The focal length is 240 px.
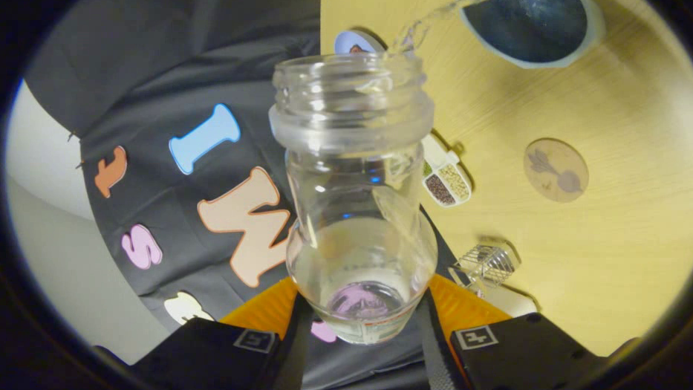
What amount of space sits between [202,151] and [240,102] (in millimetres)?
224

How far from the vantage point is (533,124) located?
0.187 m

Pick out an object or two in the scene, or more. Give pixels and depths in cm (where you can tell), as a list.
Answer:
- seed-filled container (446, 178): 38.2 cm
- table (630, 124)

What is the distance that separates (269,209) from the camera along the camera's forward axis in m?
0.694

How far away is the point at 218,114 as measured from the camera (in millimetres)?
705

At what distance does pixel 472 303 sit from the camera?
3.65 inches

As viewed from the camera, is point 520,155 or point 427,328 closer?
point 427,328

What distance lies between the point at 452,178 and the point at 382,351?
750 millimetres

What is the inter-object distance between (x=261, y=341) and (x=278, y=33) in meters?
1.005

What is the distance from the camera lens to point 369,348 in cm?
69.0

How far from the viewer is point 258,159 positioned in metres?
0.700

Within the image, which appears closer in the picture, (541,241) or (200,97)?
(541,241)

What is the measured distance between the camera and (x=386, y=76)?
0.178ft

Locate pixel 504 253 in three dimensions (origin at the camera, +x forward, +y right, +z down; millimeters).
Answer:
(328, 254, 116)

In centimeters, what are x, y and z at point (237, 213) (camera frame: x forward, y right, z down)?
(69.5, -33.6, 6.9)

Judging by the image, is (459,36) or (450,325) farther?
(459,36)

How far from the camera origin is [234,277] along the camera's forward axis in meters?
0.697

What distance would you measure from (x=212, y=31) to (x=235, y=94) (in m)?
0.337
